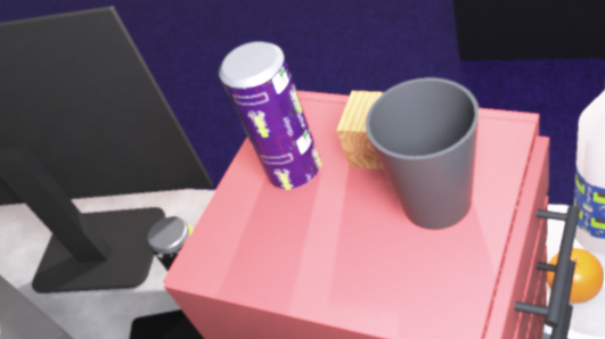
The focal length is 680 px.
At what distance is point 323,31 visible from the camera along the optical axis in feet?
9.30

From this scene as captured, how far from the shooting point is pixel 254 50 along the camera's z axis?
0.55m

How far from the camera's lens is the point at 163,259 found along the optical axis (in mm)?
1036

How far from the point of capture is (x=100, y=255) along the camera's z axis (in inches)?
47.32

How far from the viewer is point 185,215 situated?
125.1 centimetres

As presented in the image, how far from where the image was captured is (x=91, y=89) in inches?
36.69

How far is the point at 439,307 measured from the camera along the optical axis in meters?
0.50

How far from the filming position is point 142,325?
110.3 centimetres

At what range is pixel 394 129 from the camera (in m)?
0.54
